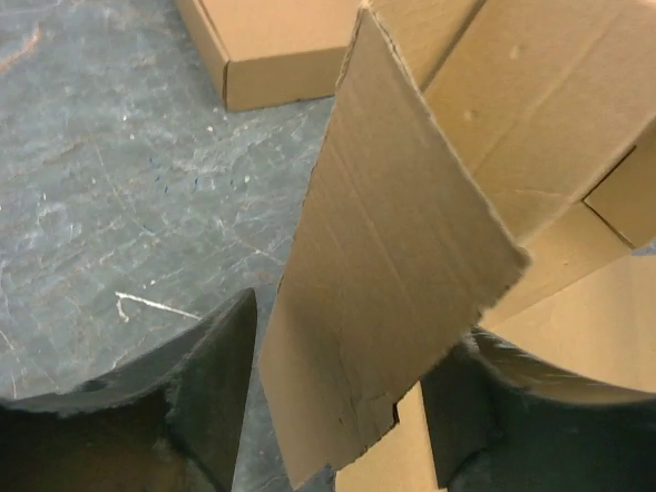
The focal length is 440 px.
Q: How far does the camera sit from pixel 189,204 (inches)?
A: The depth is 15.3 in.
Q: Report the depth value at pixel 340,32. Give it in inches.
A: Roughly 17.7 in from the viewpoint.
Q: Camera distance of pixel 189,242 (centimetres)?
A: I'd say 37.3 cm.
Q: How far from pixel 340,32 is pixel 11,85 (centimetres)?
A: ~32.0 cm
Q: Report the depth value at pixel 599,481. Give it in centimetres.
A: About 4.8 cm.
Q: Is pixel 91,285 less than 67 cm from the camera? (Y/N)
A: Y
